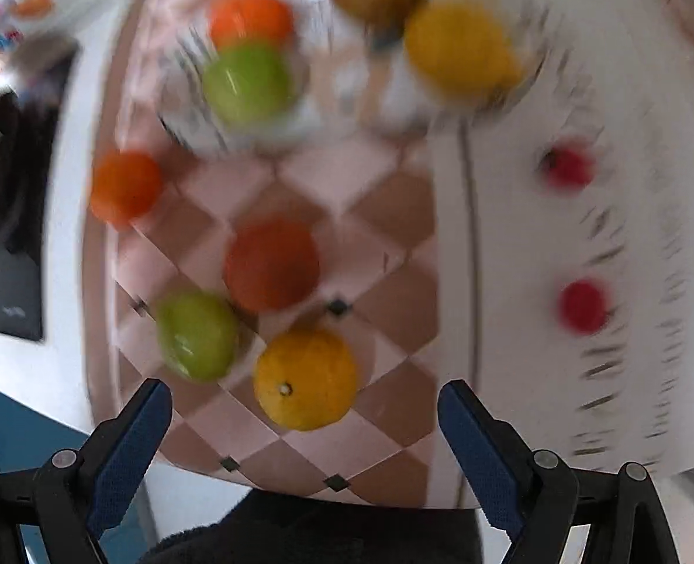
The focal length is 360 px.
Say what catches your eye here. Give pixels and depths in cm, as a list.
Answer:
- round yellow citrus [306, 379]: 16.9 cm
- checkered brown-and-pink countertop mat [388, 215]: 21.5 cm

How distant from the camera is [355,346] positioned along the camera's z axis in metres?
0.219

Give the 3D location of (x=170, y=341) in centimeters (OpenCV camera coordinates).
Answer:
(-10.4, 3.5, 19.5)

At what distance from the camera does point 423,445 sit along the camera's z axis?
207 millimetres

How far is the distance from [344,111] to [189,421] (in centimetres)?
25.2

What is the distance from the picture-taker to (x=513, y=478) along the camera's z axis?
67 millimetres

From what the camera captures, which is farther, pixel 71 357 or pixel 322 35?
pixel 71 357

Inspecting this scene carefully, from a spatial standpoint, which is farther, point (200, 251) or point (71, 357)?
point (71, 357)

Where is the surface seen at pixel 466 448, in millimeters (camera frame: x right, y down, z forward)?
(35, 46, 91)

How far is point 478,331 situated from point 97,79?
44.6 centimetres

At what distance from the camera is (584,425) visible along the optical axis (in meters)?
0.182

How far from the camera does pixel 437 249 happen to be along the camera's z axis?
20.8 centimetres

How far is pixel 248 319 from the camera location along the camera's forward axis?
23.6cm

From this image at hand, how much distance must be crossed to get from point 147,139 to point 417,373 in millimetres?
284

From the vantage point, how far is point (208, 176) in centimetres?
24.5

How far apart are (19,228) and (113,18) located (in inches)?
11.69

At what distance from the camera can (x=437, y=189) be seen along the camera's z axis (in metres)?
0.208

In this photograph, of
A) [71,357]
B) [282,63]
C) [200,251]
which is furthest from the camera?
[71,357]
